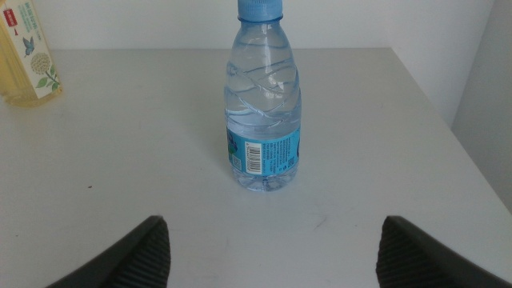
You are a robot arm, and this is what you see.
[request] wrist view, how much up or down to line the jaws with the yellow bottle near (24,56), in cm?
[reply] 2.3cm up.
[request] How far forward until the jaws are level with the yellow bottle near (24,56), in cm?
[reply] 33.9cm.
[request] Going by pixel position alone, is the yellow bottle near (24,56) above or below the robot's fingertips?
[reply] Above.
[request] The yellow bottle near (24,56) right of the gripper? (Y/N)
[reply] N.
